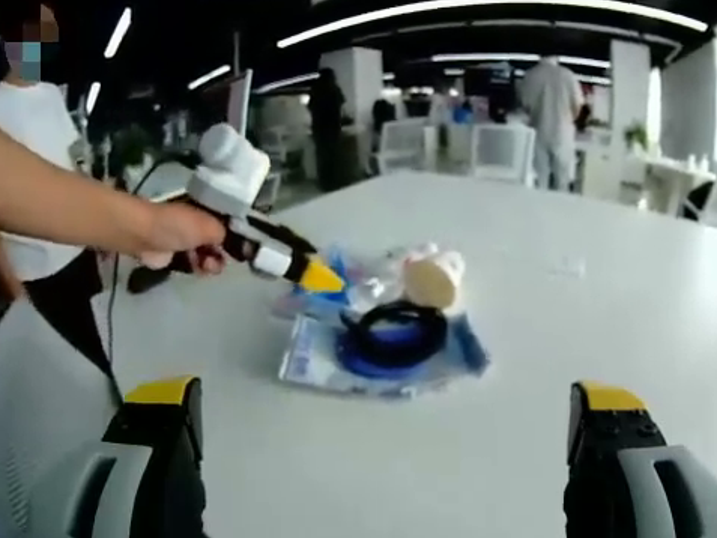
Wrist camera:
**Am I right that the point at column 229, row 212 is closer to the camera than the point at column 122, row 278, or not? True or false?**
true

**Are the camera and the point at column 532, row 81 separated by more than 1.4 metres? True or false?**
true

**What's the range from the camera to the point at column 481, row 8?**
3.295 metres

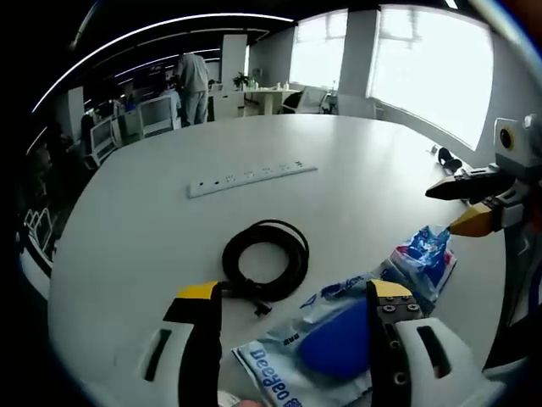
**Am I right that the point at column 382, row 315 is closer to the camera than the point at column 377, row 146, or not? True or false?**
true

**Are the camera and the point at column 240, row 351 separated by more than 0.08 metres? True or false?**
true

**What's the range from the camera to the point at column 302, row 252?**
0.221 metres

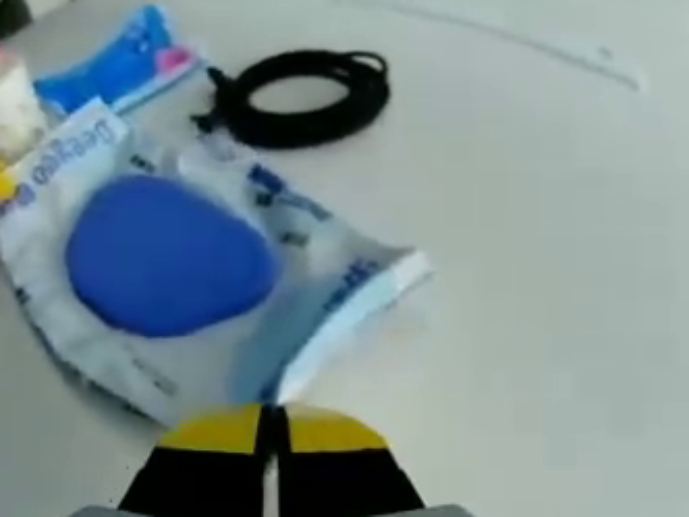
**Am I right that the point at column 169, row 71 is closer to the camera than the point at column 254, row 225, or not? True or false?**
false

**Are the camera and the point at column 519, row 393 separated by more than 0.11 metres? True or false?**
true

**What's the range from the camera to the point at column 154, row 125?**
0.264 metres

